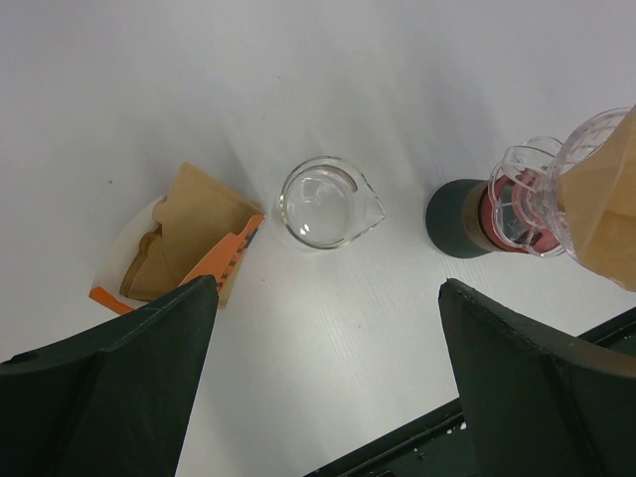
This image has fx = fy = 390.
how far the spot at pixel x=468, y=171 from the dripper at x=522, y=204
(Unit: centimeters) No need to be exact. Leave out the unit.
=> 17
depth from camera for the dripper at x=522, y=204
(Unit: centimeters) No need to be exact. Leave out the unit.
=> 29
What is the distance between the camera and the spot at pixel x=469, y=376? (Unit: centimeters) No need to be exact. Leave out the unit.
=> 12
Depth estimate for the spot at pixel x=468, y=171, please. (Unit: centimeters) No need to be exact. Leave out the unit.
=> 45
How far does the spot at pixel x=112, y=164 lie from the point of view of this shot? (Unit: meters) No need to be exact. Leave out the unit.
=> 0.41
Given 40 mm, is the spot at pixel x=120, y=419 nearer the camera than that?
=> no
